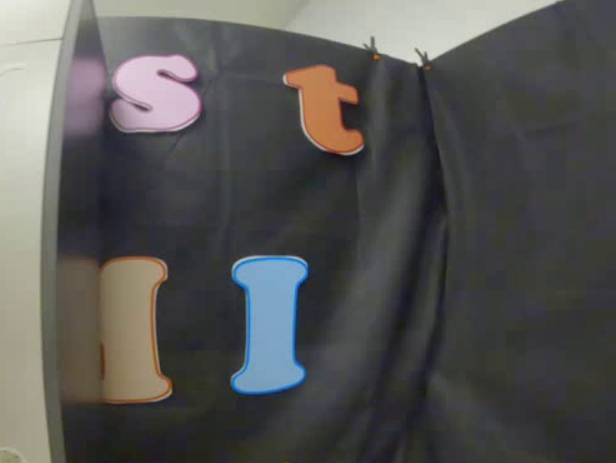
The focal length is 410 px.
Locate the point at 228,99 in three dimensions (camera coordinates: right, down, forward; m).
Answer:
(-0.151, -0.333, 0.835)

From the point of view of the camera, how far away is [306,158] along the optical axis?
88.0 cm

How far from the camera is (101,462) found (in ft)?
1.714

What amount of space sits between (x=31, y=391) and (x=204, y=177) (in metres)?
0.571

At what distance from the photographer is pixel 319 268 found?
848mm

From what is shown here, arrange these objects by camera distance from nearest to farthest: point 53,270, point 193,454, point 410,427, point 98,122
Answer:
1. point 53,270
2. point 98,122
3. point 193,454
4. point 410,427

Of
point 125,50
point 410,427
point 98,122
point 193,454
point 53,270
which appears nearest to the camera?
point 53,270

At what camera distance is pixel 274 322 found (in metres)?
0.792

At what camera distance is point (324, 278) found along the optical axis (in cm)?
85.1

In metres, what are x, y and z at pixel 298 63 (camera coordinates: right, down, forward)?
(0.010, -0.477, 0.939)

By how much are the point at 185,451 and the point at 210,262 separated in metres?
0.453

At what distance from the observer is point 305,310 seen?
2.705ft

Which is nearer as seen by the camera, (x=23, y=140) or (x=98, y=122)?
(x=23, y=140)

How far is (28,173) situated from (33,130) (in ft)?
0.197

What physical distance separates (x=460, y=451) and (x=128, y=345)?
803 millimetres

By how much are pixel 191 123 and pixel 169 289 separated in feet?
1.292

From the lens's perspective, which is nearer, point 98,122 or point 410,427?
point 98,122

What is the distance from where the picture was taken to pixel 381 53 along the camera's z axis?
3.658 ft

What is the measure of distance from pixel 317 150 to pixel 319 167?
0.044m

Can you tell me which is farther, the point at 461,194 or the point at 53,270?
the point at 461,194

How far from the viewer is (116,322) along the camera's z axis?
25.73 inches

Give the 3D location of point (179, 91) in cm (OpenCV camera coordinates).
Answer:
(-24.7, -35.1, 79.3)

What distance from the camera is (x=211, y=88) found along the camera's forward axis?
826 mm
